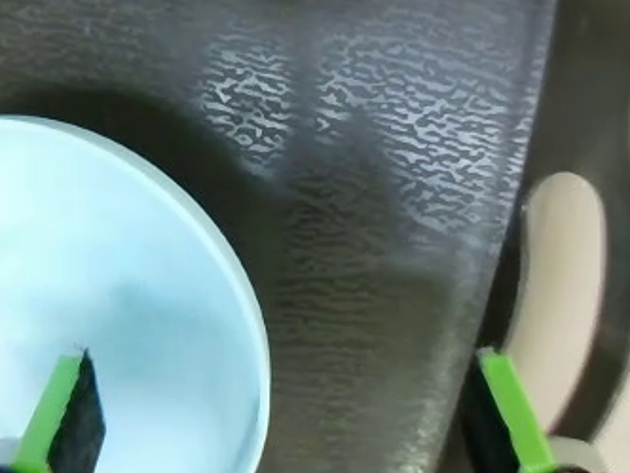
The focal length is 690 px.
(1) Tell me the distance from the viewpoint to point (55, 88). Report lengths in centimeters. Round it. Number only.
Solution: 18
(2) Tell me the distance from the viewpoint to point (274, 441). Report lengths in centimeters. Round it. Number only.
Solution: 21
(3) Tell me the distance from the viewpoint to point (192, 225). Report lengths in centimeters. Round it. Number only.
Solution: 13
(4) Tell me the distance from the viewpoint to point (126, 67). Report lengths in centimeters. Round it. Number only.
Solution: 18
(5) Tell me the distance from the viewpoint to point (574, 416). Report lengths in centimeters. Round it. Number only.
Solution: 17
